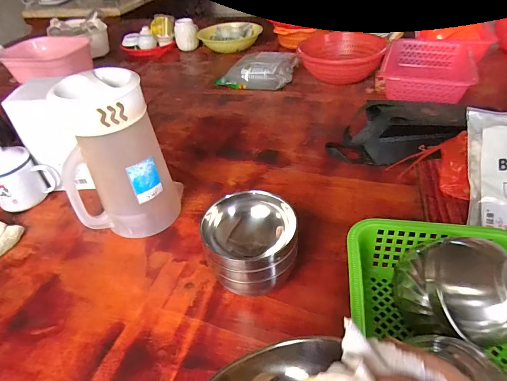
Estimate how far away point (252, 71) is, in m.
1.043
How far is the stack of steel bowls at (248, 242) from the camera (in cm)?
46.8
